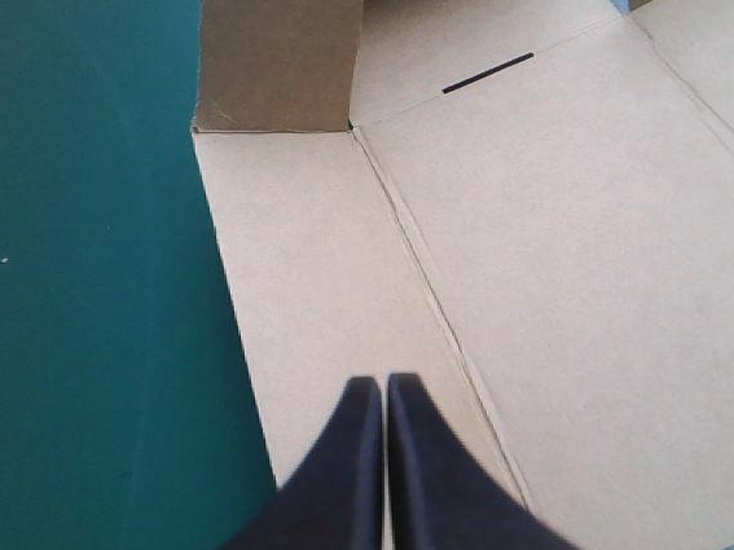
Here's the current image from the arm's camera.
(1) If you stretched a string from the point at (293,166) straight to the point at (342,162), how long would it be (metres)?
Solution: 0.031 m
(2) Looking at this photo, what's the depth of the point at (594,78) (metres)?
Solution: 0.365 m
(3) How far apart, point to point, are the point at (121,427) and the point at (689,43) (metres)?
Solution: 0.373 m
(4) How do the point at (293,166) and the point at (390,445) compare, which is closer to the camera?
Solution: the point at (390,445)
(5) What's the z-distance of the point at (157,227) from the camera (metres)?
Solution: 0.390 m
